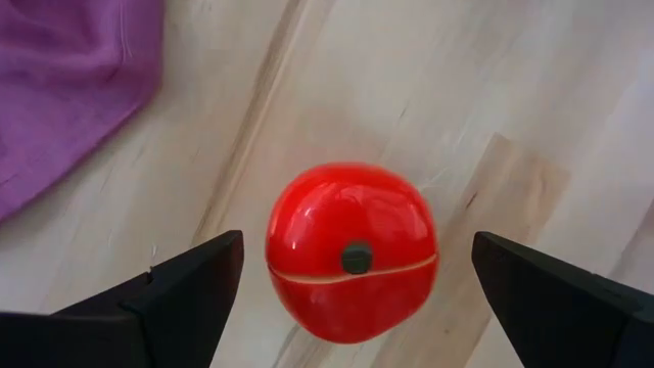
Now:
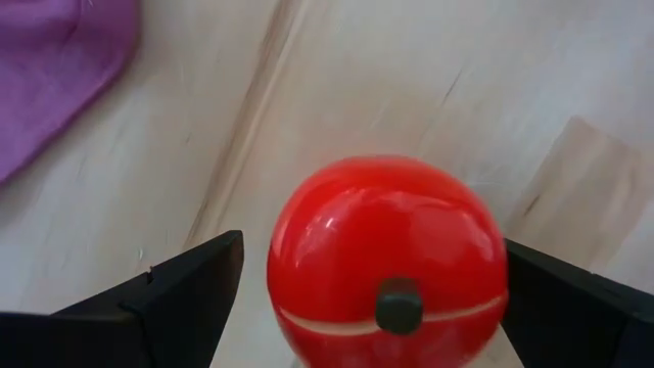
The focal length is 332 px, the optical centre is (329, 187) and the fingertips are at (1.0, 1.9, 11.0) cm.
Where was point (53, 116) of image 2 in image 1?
[89, 137]
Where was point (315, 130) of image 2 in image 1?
[298, 146]
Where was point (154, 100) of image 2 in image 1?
[169, 126]
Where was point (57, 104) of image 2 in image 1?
[92, 129]
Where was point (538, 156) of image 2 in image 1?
[472, 163]
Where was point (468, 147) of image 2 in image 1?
[419, 158]
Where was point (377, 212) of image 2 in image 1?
[344, 199]
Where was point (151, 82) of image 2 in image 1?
[167, 112]
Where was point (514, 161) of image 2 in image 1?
[454, 167]
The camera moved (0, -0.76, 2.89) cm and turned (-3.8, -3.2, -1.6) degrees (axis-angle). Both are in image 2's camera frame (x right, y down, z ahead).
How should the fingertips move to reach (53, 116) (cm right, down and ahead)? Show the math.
Match in image 1: (89, 137)
Lens distortion: small
Corrected for the turn = (89, 137) rotated by (3.8, 3.2, 1.6) degrees = (115, 110)
Parallax in x = 115 − 53 = 62 px
Pixels from centre = 115 − 329 = -214 px
Depth = (focal length × move right − pixels from centre × move ahead) ÷ parallax = (332 × 0 − (-214) × 2.89) ÷ 62 = (0 − (-618.46)) ÷ 62 = 618.46 ÷ 62 = 10.0 cm
Right of the camera = (x − centre x) × depth ÷ focal length = (53 − 329) × 10.0 ÷ 332 = -8.3 cm
Down from the camera = (y − centre y) × depth ÷ focal length = (116 − 187) × 10.0 ÷ 332 = -2.1 cm
From the fingertips = (right, down, depth) − fingertips = (-8.3, -2.1, 10.0) − (1.0, 1.9, 11.0) = (-9.3, -4.0, -1.0) cm
Between the fingers? no
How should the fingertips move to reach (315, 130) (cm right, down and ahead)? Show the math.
Match in image 1: (298, 146)
Lens distortion: small
Corrected for the turn = (298, 146) rotated by (3.8, 3.2, 1.6) degrees = (318, 123)
Parallax in y = 123 − 130 = -7 px, too small to triangulate
Estimated depth ≈ 11.1 cm
Right of the camera = (x − centre x) × depth ÷ focal length = (315 − 329) × 11.1 ÷ 332 = -0.5 cm
Down from the camera = (y − centre y) × depth ÷ focal length = (130 − 187) × 11.1 ÷ 332 = -1.9 cm
From the fingertips = (right, down, depth) − fingertips = (-0.5, -1.9, 11.1) − (1.0, 1.9, 11.0) = (-1.5, -3.8, 0.1) cm
Between the fingers? no
